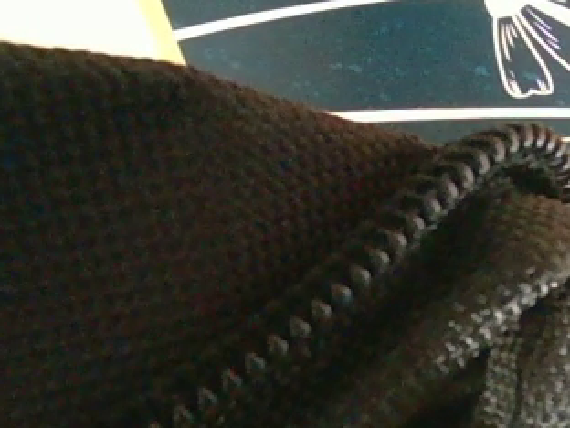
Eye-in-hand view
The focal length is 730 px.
(1) Let me know the depth of the surface at (141,123). Give it in cm.
Solution: 7.3 centimetres.
(2) What's the distance between the surface at (479,128) and the surface at (470,35) (cm)?
Solution: 7.2 centimetres.
(3) How far does the camera sit from the surface at (470,35) (cm)?
Solution: 35.4 centimetres.
(4) How far is the surface at (446,169) from me, looking through this camera (cm)?
Solution: 7.2 centimetres.
(5) Tell me the distance between the surface at (397,302) and the surface at (141,123). Give it in cm.
Solution: 3.0 centimetres.
(6) If you stretched a string from the surface at (446,169) straight to the surface at (377,256), how long would it be (cm)?
Solution: 1.2 centimetres.
